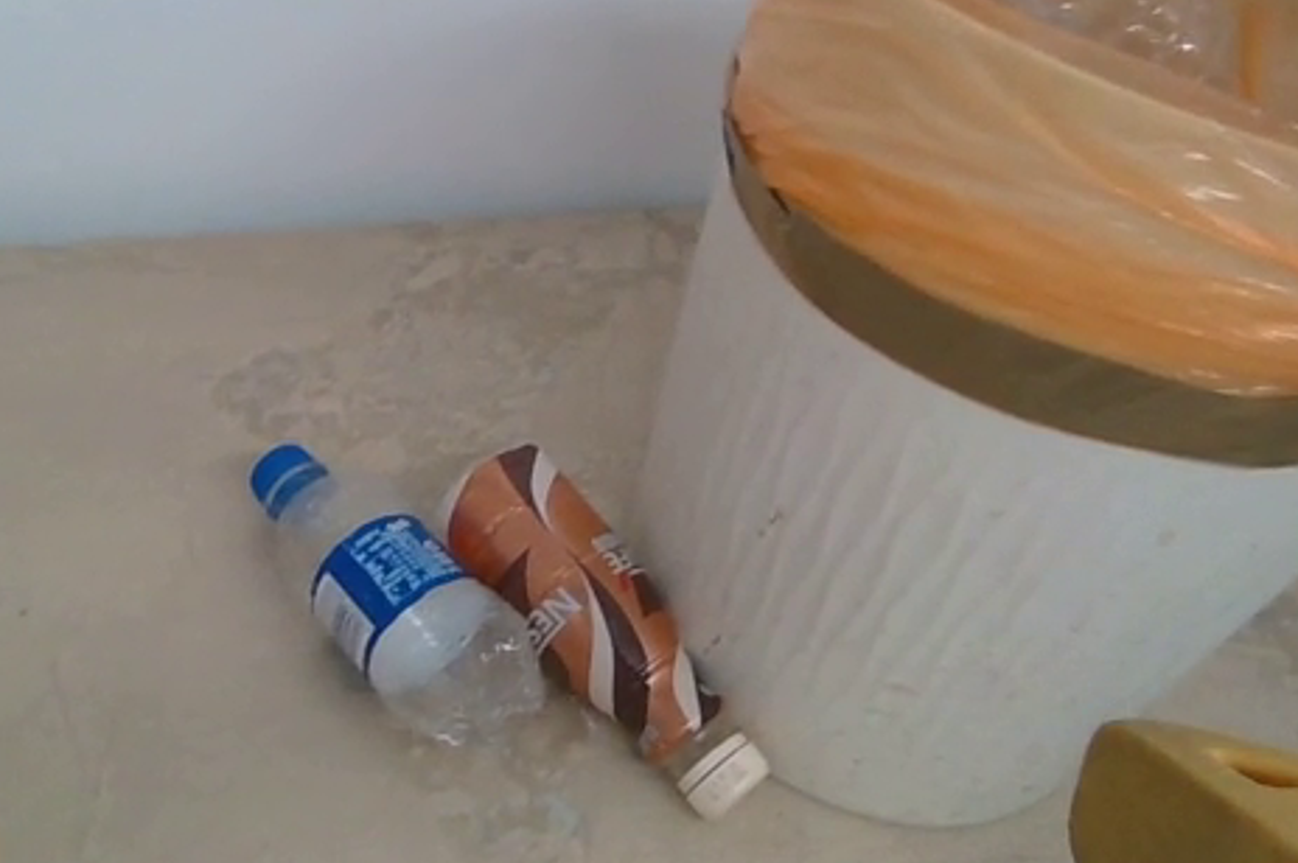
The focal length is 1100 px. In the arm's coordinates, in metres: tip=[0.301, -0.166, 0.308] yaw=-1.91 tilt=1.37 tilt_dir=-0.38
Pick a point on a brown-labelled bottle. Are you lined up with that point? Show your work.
Brown-labelled bottle: at (578, 615)
Spot straight below the gripper: below the image
Error right in the image ≈ 0.069 m
Error up in the image ≈ 0.225 m
Image right, in the arm's axes = (cos(yaw), sin(yaw)) = (cos(-1.91), sin(-1.91)) = (-0.333, -0.943)
Image up, in the arm's axes = (-sin(yaw), cos(yaw)) = (0.943, -0.333)
Move = error right × image right + error up × image up = 0.069 × (-0.333, -0.943) + 0.225 × (0.943, -0.333) = (0.189, -0.140) m
New position = tip + move = (0.301, -0.166) + (0.189, -0.140) = (0.490, -0.306) m
Distance to move = √(0.189² + (-0.140)²) = 0.235 m
Lined up (within 0.02 m)? 0.235 ≥ 0.02, so no
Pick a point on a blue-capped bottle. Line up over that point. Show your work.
Blue-capped bottle: at (396, 601)
Spot straight below the gripper: below the image
Error right in the image ≈ -0.002 m
Error up in the image ≈ 0.216 m
Image right, in the arm's axes = (cos(yaw), sin(yaw)) = (cos(-1.91), sin(-1.91)) = (-0.333, -0.943)
Image up, in the arm's axes = (-sin(yaw), cos(yaw)) = (0.943, -0.333)
Move = error right × image right + error up × image up = -0.002 × (-0.333, -0.943) + 0.216 × (0.943, -0.333) = (0.204, -0.070) m
New position = tip + move = (0.301, -0.166) + (0.204, -0.070) = (0.505, -0.236) m
Distance to move = √(0.204² + (-0.070)²) = 0.216 m
Lined up already (within 0.02 m)? 0.216 ≥ 0.02, so no
